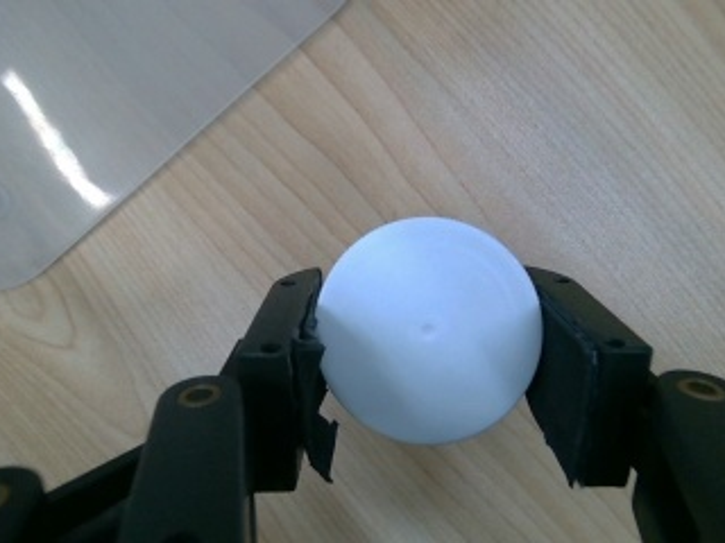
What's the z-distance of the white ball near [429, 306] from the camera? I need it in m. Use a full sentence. The white ball near [429, 306] has a depth from the camera of 0.086 m.
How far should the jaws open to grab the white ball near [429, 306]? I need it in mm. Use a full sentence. The white ball near [429, 306] is approximately 39 mm in width.
